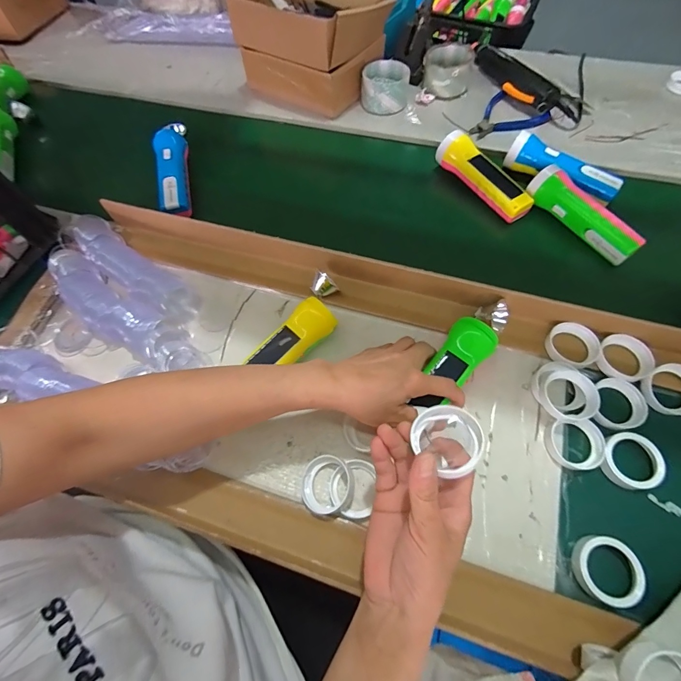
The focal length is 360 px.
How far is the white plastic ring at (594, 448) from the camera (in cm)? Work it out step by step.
Opposite edges: (544, 443), (605, 443)
Actual size ≈ 6.3 cm
Apparent size = 605 − 544 = 61 px
Distance from the camera = focal length × actual size ÷ apparent size = 360 × 6.3 ÷ 61 = 37.2 cm
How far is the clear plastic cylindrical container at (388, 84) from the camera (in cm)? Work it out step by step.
Opposite edges: (385, 59), (385, 115)
Actual size ≈ 10.2 cm
Apparent size = 115 − 59 = 56 px
Distance from the camera = focal length × actual size ÷ apparent size = 360 × 10.2 ÷ 56 = 65.6 cm
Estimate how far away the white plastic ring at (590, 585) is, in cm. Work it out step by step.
Opposite edges: (572, 572), (645, 572)
Actual size ≈ 6.5 cm
Apparent size = 645 − 572 = 73 px
Distance from the camera = focal length × actual size ÷ apparent size = 360 × 6.5 ÷ 73 = 32.1 cm
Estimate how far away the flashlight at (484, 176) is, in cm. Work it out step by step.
Opposite edges: (443, 139), (522, 216)
Actual size ≈ 16.4 cm
Apparent size = √((522 − 443)² + (216 − 139)²) = 110 px
Distance from the camera = focal length × actual size ÷ apparent size = 360 × 16.4 ÷ 110 = 53.7 cm
